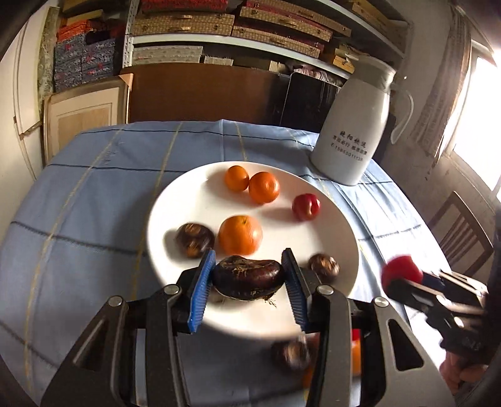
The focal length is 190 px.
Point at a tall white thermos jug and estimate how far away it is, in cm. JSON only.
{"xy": [353, 125], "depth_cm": 32.4}
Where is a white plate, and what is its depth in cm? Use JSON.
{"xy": [174, 200], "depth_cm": 22.8}
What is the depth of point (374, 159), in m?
1.291
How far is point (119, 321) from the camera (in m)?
0.052
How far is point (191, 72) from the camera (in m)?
0.811
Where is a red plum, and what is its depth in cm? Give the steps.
Position in the image: (306, 207)
Endpoints: (304, 193), (308, 220)
Apparent span = sqrt((308 - 304)**2 + (220 - 193)**2) = 27 px
Actual span ~ 3.7 cm
Distance from the camera = focal length * actual span / apparent span = 190 * 3.7 / 27 = 26.0 cm
